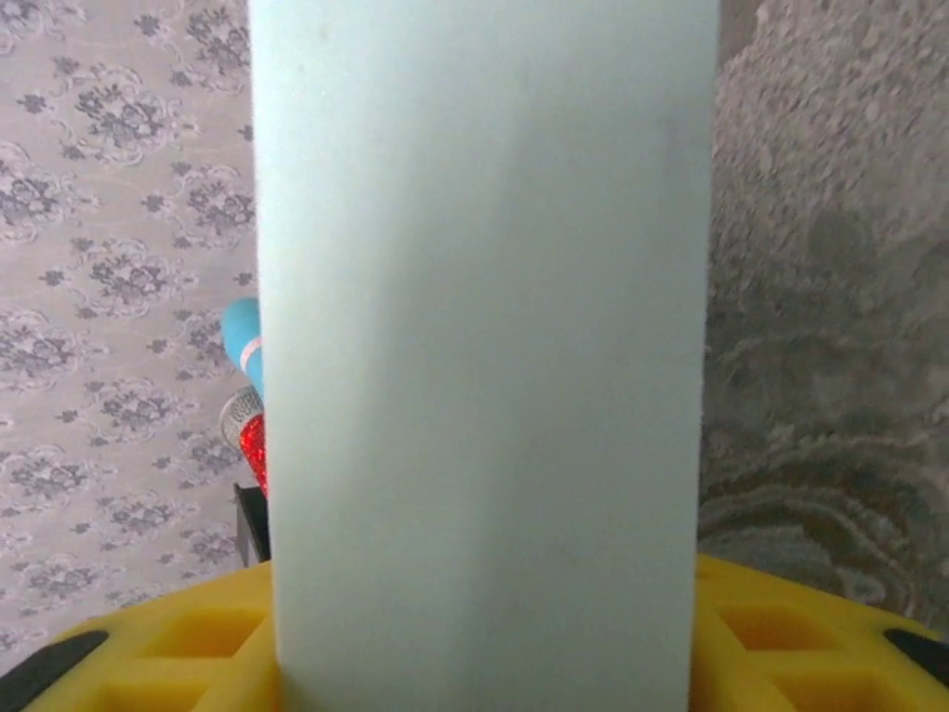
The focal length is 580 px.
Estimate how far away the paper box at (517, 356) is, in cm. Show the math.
Actual size: about 4.1 cm
Endpoints: (264, 356), (702, 356)
Size in the image = 702 - 264 = 438 px
Distance = focal length * actual size / size in the image = 580 * 4.1 / 438 = 5.4 cm
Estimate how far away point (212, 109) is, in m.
0.41
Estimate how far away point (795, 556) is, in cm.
12.2
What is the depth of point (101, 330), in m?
0.43
